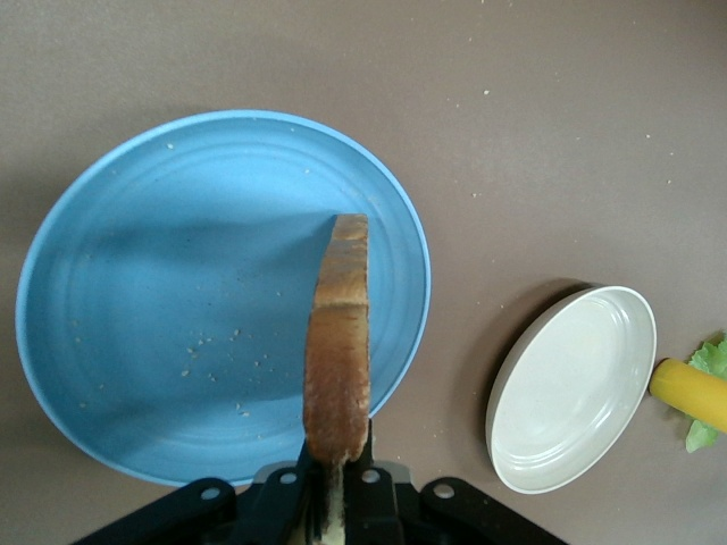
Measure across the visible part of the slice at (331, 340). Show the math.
Actual size ≈ 1.8 cm
Edges: (306, 340), (368, 340)
Size in pixels = 368 − 306 = 62 px
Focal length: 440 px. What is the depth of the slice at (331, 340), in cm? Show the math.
Depth = focal length × actual size / size in pixels = 440 × 1.8 / 62 = 12.8 cm
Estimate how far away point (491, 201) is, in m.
0.309
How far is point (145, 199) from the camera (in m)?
0.198
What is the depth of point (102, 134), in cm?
19.4
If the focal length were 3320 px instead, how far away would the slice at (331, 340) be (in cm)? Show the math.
Depth = focal length × actual size / size in pixels = 3320 × 1.8 / 62 = 96.4 cm
